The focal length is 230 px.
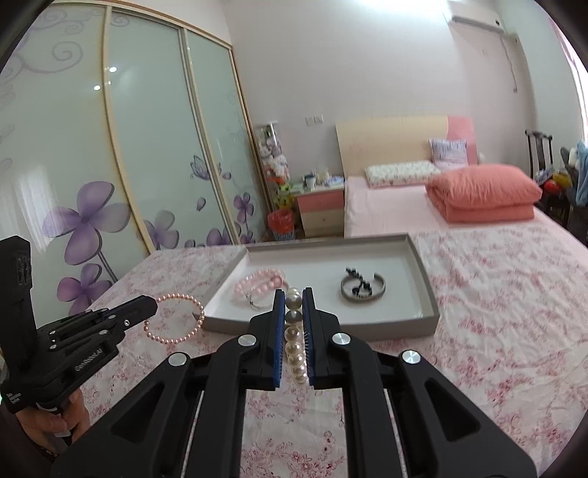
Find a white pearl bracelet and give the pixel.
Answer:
(294, 346)

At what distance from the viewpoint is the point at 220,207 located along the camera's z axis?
1724 millimetres

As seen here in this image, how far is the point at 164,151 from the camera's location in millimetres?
1163

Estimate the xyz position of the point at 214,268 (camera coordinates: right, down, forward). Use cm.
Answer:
(-17.9, 6.7, 49.0)

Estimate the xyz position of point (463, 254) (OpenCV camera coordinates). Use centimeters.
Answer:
(30.7, 2.9, 32.5)

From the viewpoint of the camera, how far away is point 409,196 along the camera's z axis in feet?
4.78

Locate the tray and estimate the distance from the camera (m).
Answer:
[428, 291], 0.250 m

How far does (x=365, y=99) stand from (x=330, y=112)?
1.251 ft

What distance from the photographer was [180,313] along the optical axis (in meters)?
0.36

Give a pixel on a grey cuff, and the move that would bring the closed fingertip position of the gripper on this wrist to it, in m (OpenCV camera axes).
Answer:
(362,291), offset (0.100, 0.040, 0.188)

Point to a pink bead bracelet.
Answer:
(259, 285)

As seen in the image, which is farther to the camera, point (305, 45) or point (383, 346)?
point (305, 45)

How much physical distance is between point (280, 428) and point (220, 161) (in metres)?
1.84

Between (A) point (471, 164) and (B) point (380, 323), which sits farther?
(A) point (471, 164)

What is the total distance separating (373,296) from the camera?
11.53 inches

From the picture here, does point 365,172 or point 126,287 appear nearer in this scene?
point 126,287

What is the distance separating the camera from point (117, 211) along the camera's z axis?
0.82 metres

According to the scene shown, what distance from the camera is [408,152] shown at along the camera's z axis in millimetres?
1908

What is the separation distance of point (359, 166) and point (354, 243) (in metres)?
1.91

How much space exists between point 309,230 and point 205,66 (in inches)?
73.92

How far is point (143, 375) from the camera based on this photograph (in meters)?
0.23
